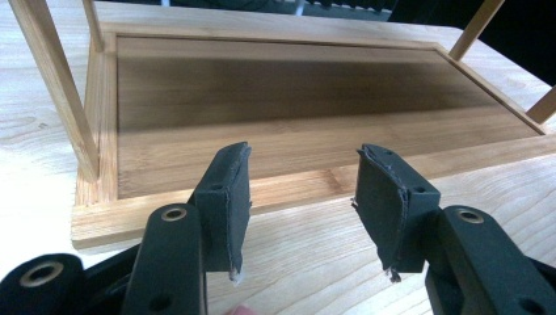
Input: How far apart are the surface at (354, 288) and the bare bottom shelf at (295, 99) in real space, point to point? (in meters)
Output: 0.166
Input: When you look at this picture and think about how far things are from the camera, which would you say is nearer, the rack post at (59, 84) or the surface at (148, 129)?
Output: rack post at (59, 84)
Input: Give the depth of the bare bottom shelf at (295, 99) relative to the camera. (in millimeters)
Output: 263
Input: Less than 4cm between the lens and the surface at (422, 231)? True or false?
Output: False
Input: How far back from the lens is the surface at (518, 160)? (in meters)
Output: 0.282
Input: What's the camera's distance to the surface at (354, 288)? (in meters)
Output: 0.160
